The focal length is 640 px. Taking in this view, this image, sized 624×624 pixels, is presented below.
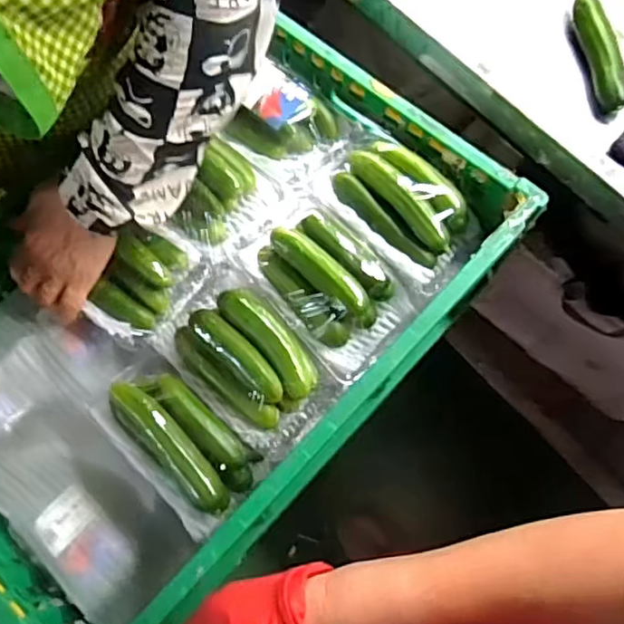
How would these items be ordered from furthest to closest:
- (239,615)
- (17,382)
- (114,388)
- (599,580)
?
(17,382) → (114,388) → (239,615) → (599,580)

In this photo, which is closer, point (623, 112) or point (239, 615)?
point (239, 615)

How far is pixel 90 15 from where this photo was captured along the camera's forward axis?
45.5 centimetres

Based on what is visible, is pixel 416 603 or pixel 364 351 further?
pixel 364 351

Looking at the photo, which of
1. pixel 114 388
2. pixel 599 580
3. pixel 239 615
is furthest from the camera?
pixel 114 388

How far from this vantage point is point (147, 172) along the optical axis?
0.544 metres

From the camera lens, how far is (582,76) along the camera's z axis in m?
0.686

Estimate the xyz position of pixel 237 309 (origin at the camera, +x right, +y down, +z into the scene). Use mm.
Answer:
(-70, -2, 585)

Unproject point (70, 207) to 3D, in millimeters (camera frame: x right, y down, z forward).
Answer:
(-216, -93, 550)

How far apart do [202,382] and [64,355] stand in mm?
150

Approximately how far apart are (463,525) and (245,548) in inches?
28.07

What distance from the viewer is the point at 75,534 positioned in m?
0.576

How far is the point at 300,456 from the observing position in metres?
0.534

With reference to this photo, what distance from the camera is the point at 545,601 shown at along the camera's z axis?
1.162ft

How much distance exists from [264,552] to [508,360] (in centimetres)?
59.2

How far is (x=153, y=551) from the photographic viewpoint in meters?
0.623

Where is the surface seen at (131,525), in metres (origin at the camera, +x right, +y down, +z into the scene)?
(-0.184, 0.218, 0.632)

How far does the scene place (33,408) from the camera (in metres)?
0.606

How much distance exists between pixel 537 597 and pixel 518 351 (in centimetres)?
84.0

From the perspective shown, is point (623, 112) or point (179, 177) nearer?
point (179, 177)

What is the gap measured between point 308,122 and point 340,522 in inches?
34.49

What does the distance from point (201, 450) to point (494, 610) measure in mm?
279

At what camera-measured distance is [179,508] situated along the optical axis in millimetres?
544
